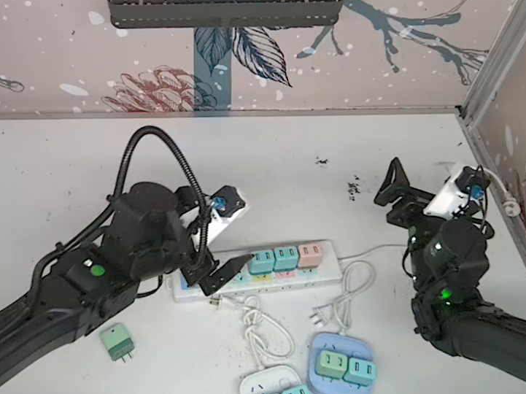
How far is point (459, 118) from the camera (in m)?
1.241
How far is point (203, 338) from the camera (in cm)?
89.7
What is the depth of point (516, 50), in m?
1.100
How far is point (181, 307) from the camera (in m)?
0.931
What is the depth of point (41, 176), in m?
1.149
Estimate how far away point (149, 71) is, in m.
1.194
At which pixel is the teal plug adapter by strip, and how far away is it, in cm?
(362, 372), 78.7 cm
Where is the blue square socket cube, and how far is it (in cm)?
(322, 389), 82.0 cm
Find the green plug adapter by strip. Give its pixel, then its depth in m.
(330, 363), 0.797 m
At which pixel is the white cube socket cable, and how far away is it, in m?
(264, 332), 0.897 m
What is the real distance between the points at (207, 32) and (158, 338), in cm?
62.0
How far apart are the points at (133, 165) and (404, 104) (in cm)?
90.1
